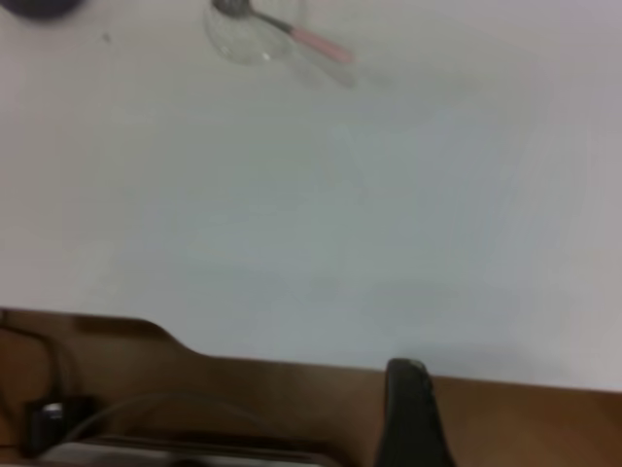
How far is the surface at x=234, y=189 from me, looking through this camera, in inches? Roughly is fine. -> It's 19 in away.
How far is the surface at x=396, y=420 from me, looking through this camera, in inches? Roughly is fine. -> It's 4 in away.
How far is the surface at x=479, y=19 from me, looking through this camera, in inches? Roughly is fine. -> It's 19 in away.
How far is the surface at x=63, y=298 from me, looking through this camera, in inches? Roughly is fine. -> It's 19 in away.
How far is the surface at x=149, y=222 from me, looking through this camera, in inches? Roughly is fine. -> It's 19 in away.
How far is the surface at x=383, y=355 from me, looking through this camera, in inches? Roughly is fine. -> It's 18 in away.
